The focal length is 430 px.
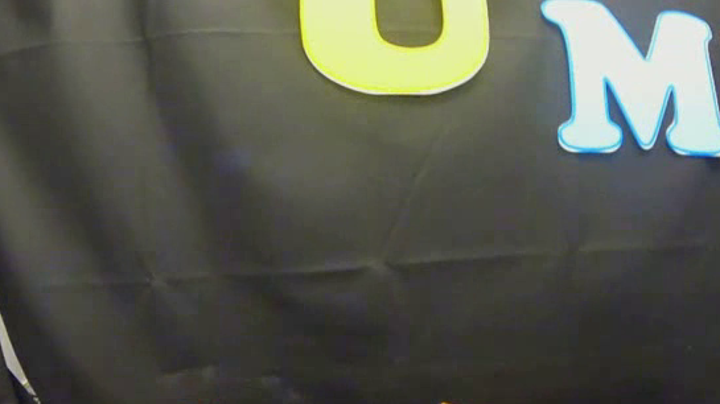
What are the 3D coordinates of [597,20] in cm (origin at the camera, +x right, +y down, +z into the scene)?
(40.1, -35.8, 58.9)

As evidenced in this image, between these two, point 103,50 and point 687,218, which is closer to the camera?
point 103,50

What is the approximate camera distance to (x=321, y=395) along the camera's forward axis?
622 millimetres

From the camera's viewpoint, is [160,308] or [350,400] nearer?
[160,308]

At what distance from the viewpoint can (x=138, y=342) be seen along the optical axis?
54.3 cm

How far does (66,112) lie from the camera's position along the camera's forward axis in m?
0.48

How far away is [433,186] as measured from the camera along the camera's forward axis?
2.008ft

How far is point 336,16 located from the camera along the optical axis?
576 millimetres

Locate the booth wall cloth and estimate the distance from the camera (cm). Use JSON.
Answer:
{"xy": [272, 272], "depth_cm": 58.9}

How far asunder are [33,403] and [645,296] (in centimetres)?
106.3

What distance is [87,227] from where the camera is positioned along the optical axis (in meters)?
0.50

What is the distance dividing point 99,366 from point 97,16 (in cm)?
59.4

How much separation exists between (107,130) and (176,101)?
0.10m

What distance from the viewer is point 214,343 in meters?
0.58

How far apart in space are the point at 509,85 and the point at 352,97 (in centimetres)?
23.8

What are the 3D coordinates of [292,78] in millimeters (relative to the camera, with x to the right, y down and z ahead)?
(-91, -199, 576)

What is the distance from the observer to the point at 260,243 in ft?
1.91

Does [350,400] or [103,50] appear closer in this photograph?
[103,50]
